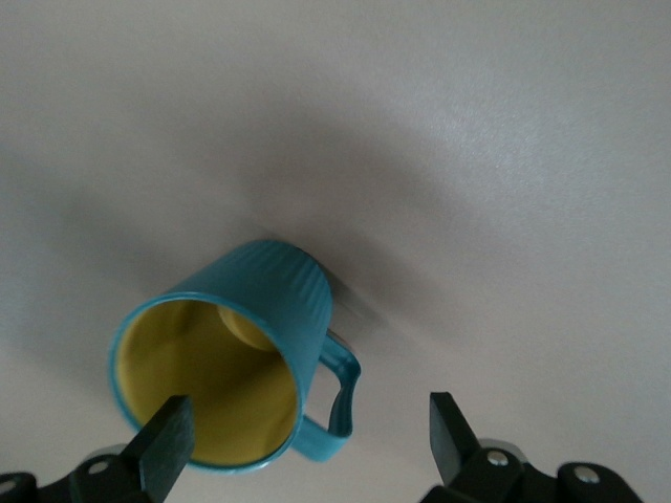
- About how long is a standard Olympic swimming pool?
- About 50 metres.
- Can you tell how far the point at (317,24) is from the camera? Tell me briefly.
- Estimated at 20.5 centimetres.
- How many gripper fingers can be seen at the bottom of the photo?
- Two fingers.
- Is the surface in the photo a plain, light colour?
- Yes, the surface is plain and light in colour.
- Is the cup located at (267,315) or the point at (169,336) the nearer one? Tell me briefly.
- The cup located at (267,315) sits closer.
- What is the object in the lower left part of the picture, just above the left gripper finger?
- It is a blue mug with a yellow inside.
